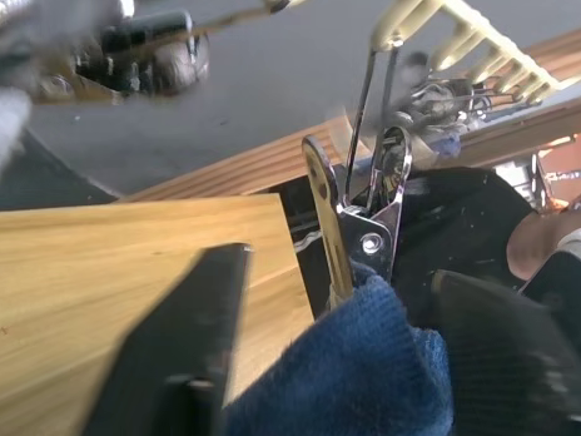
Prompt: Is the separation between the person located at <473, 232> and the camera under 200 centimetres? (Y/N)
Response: Y

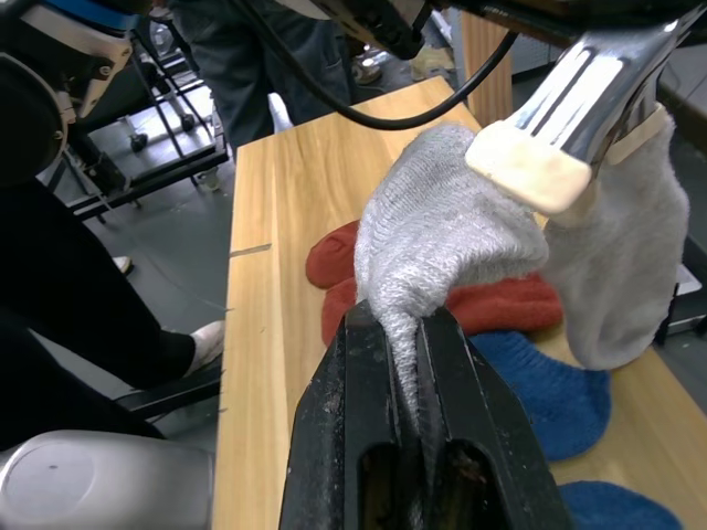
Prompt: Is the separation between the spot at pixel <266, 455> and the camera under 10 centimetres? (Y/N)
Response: N

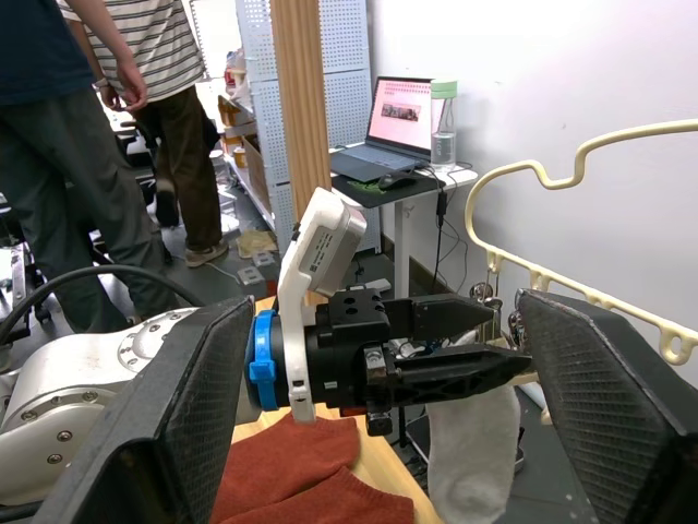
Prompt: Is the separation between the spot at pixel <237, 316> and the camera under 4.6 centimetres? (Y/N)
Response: N

